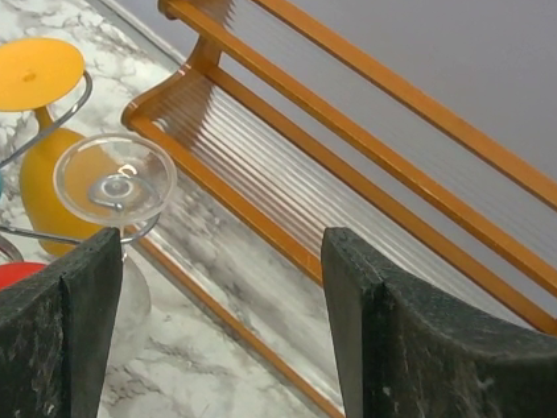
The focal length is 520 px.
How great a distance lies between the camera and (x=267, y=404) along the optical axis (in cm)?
58.8

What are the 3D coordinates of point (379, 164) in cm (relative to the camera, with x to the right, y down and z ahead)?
(8.2, -3.7, 42.7)

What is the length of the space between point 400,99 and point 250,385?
0.350 meters

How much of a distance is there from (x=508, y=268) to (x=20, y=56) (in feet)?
1.620

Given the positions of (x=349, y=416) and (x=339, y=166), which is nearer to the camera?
(x=349, y=416)

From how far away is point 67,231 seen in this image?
410 mm

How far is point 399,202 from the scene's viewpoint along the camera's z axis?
577mm

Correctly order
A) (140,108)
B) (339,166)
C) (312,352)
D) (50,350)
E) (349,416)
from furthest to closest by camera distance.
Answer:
(312,352)
(339,166)
(140,108)
(349,416)
(50,350)

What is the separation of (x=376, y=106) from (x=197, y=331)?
32.6 centimetres

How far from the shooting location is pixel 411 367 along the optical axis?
0.260ft

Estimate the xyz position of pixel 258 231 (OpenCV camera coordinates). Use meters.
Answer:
(-0.021, 0.022, 0.520)

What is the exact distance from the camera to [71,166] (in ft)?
0.962

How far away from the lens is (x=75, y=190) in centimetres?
28.9

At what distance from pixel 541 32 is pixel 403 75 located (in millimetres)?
159

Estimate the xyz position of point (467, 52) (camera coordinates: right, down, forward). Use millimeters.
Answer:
(201, -167, 554)

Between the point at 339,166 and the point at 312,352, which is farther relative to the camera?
the point at 312,352

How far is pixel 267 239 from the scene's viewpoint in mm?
518

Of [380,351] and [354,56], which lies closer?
[380,351]

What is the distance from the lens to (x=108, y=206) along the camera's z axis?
0.290 metres

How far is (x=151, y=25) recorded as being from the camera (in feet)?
2.834

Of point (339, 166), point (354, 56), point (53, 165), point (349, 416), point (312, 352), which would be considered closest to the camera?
point (349, 416)

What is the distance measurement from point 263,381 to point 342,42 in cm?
37.8

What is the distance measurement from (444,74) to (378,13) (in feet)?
0.337
